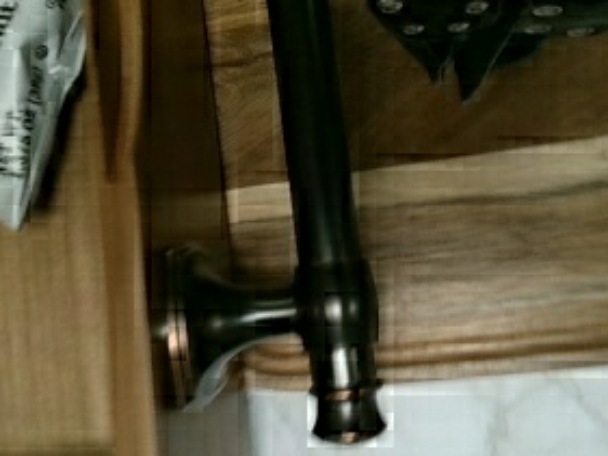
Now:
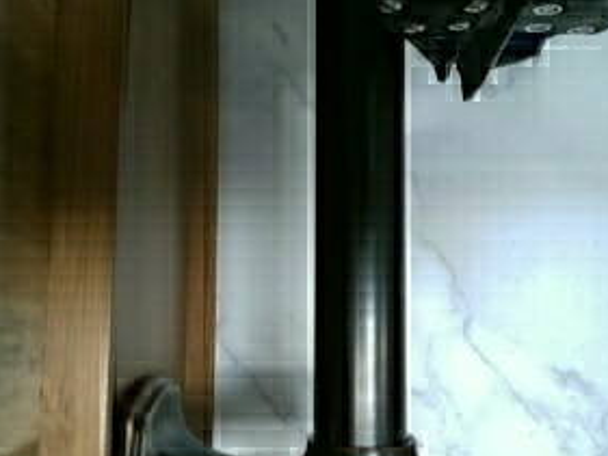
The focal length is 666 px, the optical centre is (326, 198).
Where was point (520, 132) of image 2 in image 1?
hidden
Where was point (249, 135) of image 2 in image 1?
out of view
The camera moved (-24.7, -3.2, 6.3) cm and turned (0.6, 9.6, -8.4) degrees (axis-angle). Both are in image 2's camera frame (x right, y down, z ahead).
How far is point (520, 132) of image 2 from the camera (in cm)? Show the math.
Same point in image 1: hidden, so can't triangulate
Estimated depth: about 23.8 cm
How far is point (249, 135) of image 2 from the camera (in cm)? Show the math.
Same point in image 1: out of view, so can't triangulate
Estimated depth: about 23.3 cm
